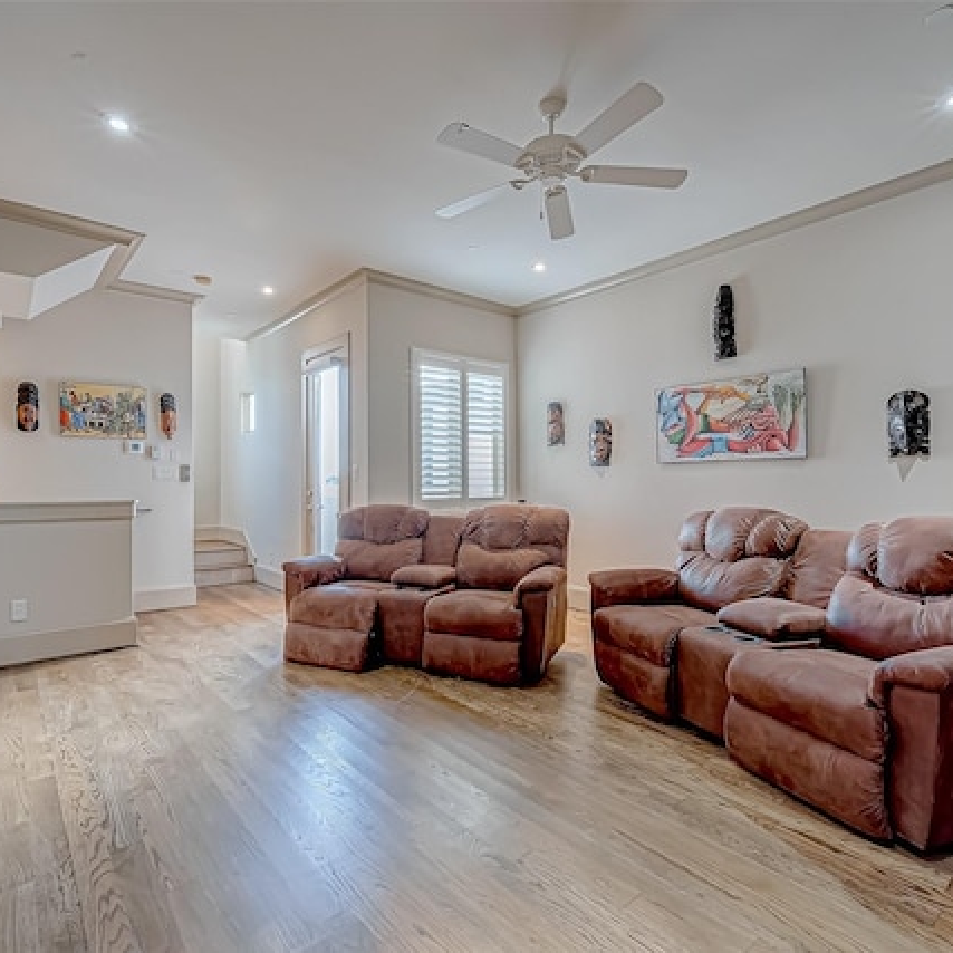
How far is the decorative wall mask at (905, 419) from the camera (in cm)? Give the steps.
Edge pixels: (907, 389), (909, 457)
True span: about 40.3 cm
Apparent span = sqrt((909 - 907)^2 + (457 - 389)^2) = 68 px
Focal length: about 590 px
Depth = focal length * true span / apparent span = 590 * 40.3 / 68 = 349.7 cm
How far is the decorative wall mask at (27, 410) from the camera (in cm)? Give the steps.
Edge pixels: (27, 381), (27, 432)
True span: about 41.7 cm
Apparent span = 432 - 381 = 51 px
Depth = focal length * true span / apparent span = 590 * 41.7 / 51 = 482.4 cm
